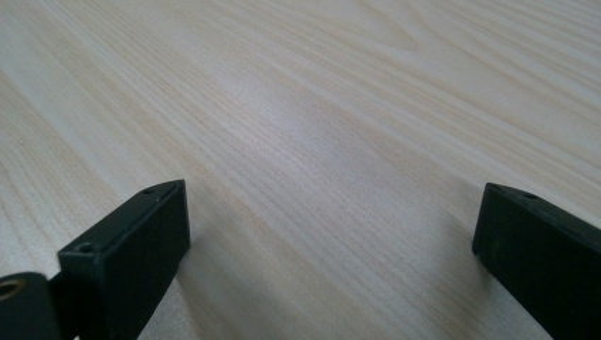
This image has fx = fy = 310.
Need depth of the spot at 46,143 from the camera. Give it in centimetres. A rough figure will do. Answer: 12
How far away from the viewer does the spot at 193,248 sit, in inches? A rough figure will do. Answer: 4
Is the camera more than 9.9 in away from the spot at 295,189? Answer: nope
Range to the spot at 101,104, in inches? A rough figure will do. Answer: 5
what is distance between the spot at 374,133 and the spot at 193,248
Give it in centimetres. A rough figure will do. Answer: 8
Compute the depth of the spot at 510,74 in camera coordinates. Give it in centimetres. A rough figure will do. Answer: 13
